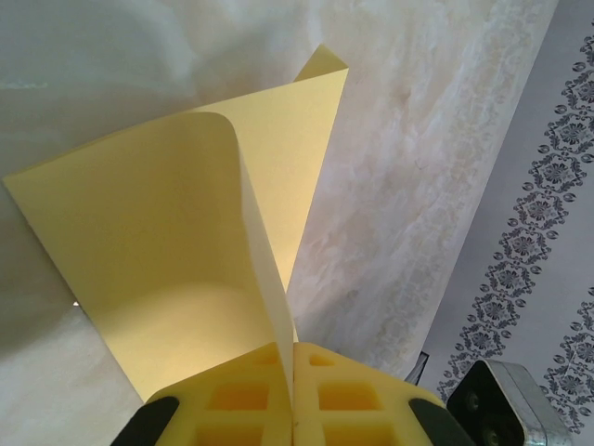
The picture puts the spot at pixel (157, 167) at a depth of 0.085 m.
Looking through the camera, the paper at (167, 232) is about 0.093 m away.
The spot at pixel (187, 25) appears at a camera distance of 0.081 m.
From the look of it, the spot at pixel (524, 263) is 0.580 m from the camera.
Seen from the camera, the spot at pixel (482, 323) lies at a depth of 0.623 m.
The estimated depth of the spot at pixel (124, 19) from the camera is 0.071 m.
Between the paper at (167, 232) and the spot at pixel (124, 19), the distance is 0.048 m.
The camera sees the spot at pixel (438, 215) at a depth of 0.341 m.
